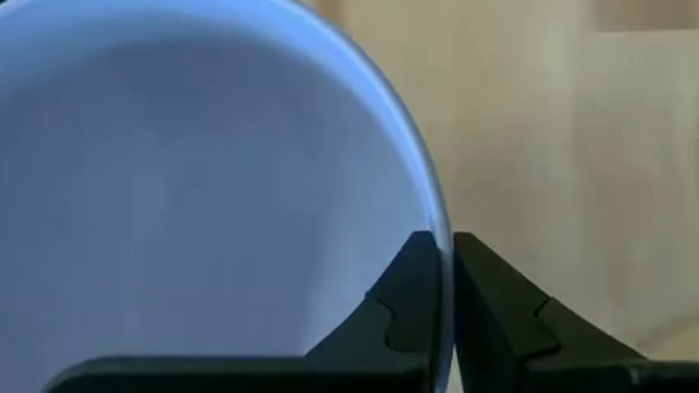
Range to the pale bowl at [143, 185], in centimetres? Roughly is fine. 15 centimetres.
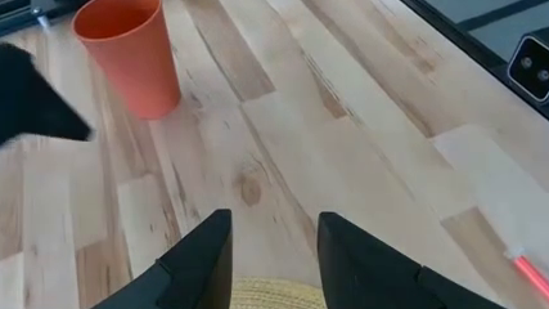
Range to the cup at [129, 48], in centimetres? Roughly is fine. 35 centimetres.
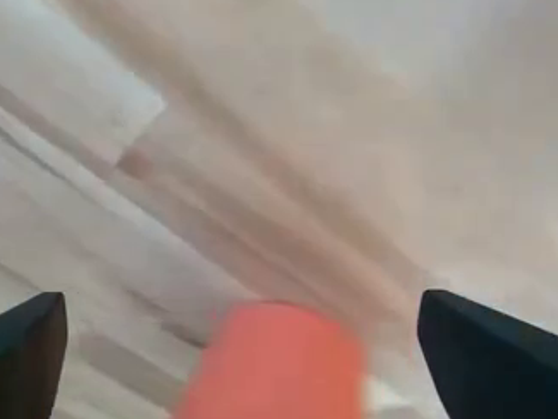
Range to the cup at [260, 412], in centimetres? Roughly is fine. 15 centimetres.
